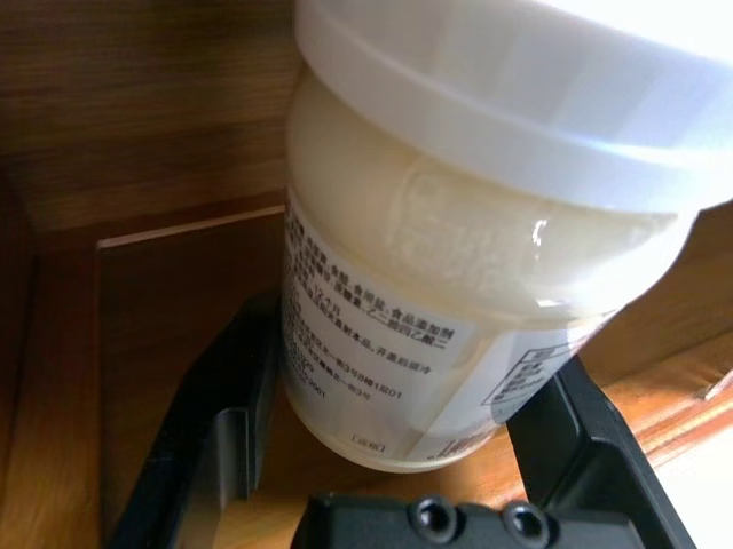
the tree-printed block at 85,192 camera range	Tree-printed block not visible.
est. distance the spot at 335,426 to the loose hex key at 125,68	Loose hex key not visible.
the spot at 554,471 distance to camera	7.7cm.
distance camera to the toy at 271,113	Not visible.
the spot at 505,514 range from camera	5.8cm.
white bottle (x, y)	457,286
